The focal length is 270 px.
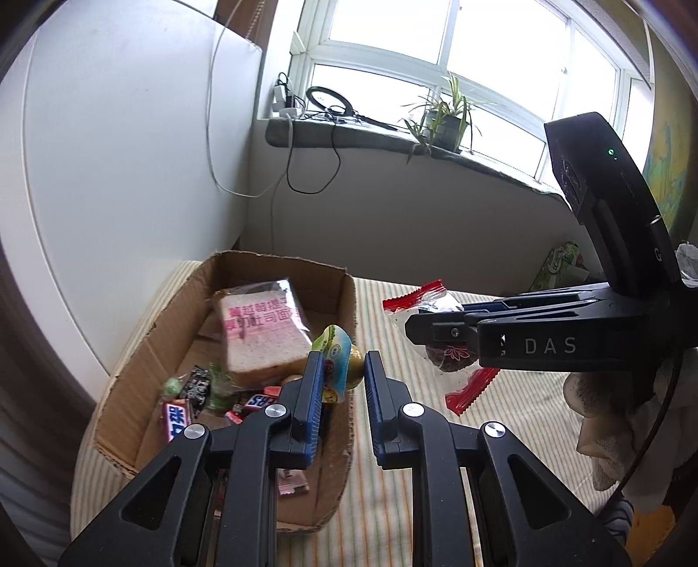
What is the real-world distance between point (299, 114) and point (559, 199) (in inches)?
36.01

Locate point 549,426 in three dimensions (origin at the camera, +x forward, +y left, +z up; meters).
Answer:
(0.228, -0.256, -0.170)

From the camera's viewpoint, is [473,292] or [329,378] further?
[473,292]

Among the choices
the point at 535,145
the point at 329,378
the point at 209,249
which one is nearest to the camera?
the point at 329,378

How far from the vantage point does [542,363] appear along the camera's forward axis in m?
0.071

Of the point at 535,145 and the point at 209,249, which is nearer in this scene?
the point at 209,249

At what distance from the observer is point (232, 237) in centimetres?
64.1

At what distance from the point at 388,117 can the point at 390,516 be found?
5.041ft

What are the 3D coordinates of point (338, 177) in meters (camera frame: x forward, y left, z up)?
(0.671, 0.014, 0.299)

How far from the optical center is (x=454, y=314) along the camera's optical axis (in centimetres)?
13.6

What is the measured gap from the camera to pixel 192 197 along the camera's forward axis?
0.374m

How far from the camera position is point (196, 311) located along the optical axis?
260 mm

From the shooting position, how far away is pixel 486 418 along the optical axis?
0.240 meters

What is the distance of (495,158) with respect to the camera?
132.5 centimetres

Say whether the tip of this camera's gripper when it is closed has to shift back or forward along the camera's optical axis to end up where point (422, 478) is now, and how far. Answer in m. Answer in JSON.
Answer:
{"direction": "back", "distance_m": 0.078}

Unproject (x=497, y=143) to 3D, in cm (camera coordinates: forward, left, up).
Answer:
(126.4, -94.0, 89.5)

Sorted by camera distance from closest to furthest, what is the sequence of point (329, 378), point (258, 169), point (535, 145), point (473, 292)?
1. point (329, 378)
2. point (258, 169)
3. point (473, 292)
4. point (535, 145)

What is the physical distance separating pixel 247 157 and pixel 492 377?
0.706 meters

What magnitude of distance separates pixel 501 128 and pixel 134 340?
6.084ft

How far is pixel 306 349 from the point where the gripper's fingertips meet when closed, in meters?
0.106

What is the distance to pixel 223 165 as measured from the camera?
1.553ft

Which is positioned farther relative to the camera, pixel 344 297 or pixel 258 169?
pixel 258 169

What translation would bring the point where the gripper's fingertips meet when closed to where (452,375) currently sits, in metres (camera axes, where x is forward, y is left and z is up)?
(0.016, -0.066, -0.017)

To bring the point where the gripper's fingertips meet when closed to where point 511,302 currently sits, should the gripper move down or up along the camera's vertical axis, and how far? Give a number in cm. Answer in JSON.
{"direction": "up", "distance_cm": 2.6}

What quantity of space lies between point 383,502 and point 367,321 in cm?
21.4

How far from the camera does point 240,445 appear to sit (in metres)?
0.060
